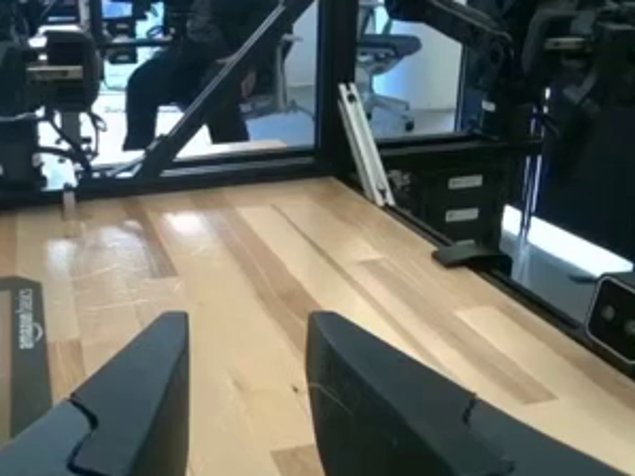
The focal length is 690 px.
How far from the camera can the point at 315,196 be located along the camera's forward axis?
0.767m

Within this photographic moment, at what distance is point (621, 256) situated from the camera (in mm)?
2665

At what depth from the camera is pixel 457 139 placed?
91.9 cm

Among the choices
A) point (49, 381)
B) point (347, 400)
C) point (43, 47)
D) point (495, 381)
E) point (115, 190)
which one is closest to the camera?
point (347, 400)

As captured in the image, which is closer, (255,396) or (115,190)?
(255,396)

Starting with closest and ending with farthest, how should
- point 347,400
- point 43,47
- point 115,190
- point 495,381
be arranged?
point 347,400, point 495,381, point 43,47, point 115,190

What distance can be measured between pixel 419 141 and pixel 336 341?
0.832m

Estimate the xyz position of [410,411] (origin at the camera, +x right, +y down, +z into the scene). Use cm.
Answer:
(0.9, 1.8, 7.5)

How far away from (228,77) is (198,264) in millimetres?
249

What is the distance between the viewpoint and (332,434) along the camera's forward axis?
94 mm

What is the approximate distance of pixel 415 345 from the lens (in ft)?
1.606

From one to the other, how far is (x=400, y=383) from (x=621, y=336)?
42.9cm

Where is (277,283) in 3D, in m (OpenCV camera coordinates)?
(-0.035, 0.037, 0.566)

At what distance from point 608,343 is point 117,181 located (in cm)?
50.1

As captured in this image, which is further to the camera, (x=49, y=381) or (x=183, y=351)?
(x=49, y=381)

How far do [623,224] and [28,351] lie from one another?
2519 mm

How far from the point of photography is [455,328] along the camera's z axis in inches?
20.28

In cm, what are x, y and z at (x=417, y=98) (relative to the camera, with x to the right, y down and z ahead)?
(53.9, -78.3, 401.9)

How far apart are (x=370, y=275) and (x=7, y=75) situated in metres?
0.336

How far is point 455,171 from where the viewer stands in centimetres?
89.1

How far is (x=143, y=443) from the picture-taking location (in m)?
0.064

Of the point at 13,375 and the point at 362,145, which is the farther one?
the point at 362,145

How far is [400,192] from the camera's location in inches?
34.43
